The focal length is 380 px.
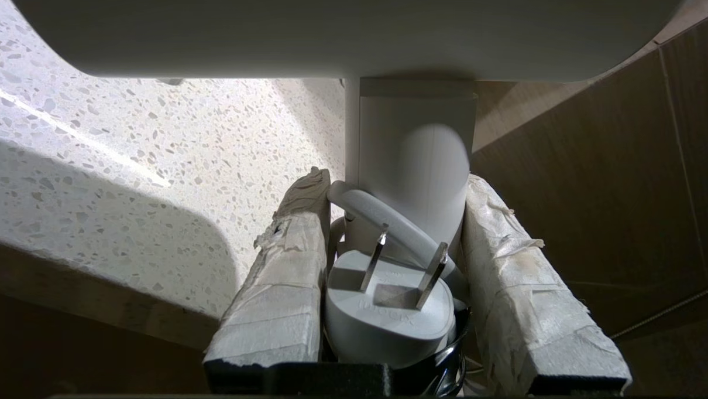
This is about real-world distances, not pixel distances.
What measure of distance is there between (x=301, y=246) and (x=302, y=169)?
0.747ft

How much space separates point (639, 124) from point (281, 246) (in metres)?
0.548

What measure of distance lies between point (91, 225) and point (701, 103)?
622mm

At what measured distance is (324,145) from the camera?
37.1 centimetres

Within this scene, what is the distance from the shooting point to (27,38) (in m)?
0.173

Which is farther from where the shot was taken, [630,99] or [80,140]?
[630,99]

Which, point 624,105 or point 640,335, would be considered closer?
point 624,105

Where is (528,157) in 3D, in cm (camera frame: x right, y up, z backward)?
(23.7, 5.7, -50.6)

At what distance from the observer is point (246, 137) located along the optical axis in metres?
0.273

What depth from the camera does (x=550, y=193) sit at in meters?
0.560

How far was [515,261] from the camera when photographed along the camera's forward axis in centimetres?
8.4

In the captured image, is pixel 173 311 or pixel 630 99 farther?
pixel 630 99

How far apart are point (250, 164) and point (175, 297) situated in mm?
112

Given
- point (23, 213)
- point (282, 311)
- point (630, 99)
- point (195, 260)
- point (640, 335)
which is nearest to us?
point (282, 311)

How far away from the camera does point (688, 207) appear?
0.597m

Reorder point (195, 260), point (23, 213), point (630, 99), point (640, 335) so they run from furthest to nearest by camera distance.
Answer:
1. point (640, 335)
2. point (630, 99)
3. point (195, 260)
4. point (23, 213)

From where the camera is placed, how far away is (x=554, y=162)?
51.3 cm

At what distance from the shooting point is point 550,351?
62 millimetres

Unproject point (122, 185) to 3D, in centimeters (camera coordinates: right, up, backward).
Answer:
(-10.7, 0.6, -17.6)

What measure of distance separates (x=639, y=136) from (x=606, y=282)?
41.4cm

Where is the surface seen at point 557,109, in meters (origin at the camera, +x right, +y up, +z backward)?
(0.245, 0.109, -0.450)

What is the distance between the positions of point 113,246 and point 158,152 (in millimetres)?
60

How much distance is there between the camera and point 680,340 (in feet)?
3.226
